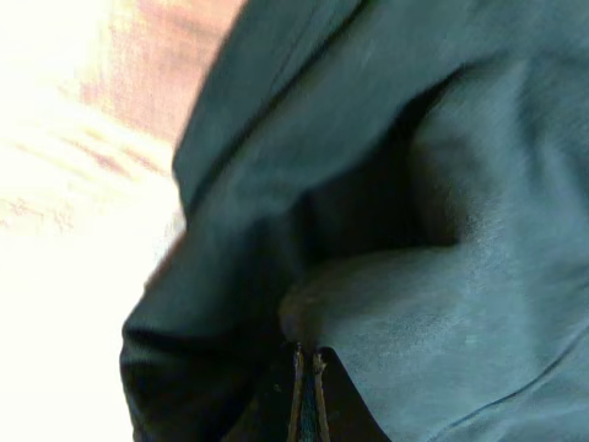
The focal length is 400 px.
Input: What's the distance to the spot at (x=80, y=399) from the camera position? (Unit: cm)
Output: It's roughly 17.4cm from the lens.
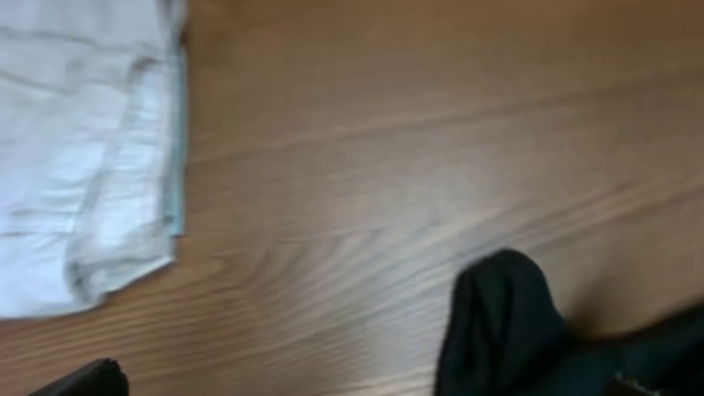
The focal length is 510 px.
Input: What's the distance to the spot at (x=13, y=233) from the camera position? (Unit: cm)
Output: It's roughly 32.4cm from the lens.
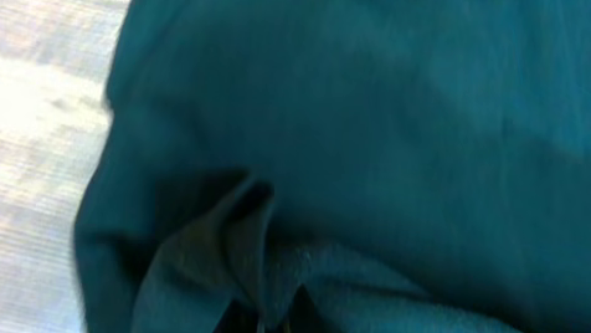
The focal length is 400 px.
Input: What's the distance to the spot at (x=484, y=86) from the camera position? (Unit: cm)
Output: It's roughly 20.2cm from the lens.
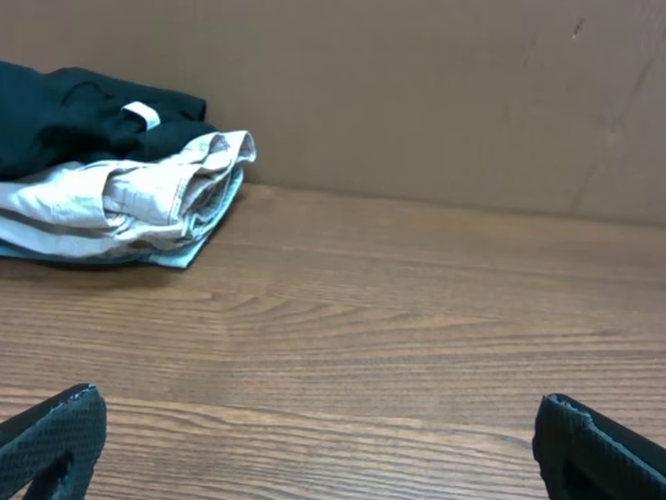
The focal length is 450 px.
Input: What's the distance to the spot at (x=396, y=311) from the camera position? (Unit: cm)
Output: It's roughly 40.4cm from the lens.
